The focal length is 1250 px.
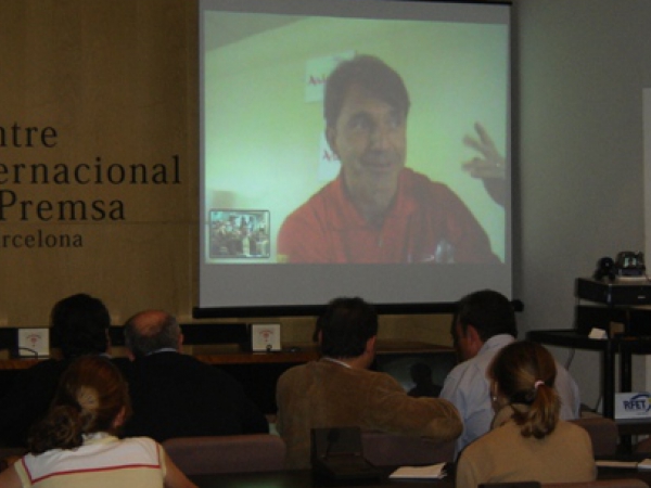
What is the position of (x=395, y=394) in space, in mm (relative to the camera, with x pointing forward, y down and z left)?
(4052, 484, -225)

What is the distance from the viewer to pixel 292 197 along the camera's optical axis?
25.8 ft

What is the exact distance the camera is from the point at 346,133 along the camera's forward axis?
7995mm

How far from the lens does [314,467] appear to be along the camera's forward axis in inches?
143

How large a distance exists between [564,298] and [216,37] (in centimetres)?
270

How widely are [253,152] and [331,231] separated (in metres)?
0.72

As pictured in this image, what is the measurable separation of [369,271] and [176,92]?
1669mm

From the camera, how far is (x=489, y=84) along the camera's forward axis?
8.24m

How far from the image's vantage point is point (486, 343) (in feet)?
15.1

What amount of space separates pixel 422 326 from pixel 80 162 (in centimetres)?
253

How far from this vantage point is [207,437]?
12.2 ft

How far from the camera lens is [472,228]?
822 centimetres

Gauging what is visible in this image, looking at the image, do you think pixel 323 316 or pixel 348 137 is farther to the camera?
pixel 348 137

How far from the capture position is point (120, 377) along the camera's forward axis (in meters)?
3.11

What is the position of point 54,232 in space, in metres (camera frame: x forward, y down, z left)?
(7.63, -0.07, 1.66)

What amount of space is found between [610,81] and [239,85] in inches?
86.9

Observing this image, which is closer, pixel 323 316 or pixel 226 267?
pixel 323 316

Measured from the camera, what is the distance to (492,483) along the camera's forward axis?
2.99m

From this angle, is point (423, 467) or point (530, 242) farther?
point (530, 242)

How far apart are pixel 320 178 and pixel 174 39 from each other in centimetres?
127

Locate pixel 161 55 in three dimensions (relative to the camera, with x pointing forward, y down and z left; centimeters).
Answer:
(785, -118, 103)
